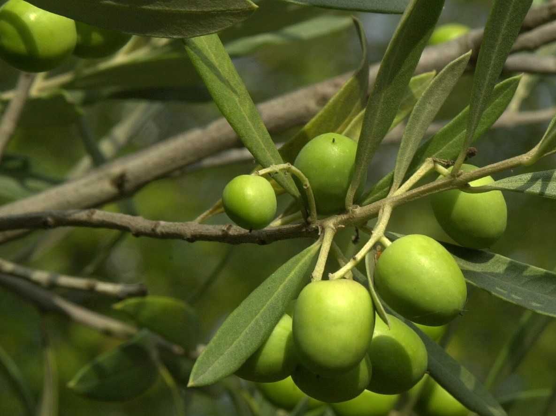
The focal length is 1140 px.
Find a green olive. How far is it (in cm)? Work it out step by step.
Location: (332, 326)
Opposite edges: (323, 374), (342, 279)
Size in the image = sqrt((342 - 323)**2 + (374 - 279)**2) = 97 px
Real size ~ 2.1 cm
Distance from the camera = focal length * real size / size in the image = 1140 * 2.1 / 97 = 24.7 cm
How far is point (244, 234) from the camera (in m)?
0.27
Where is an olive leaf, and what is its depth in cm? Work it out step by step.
Location: (253, 320)
Opposite edges: (195, 385), (320, 245)
Size in the image = sqrt((320 - 195)**2 + (385 - 245)**2) = 188 px
Real size ~ 4.2 cm
Distance from the camera = focal length * real size / size in the image = 1140 * 4.2 / 188 = 25.5 cm
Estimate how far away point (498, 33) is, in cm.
25.3
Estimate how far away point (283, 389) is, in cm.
35.5
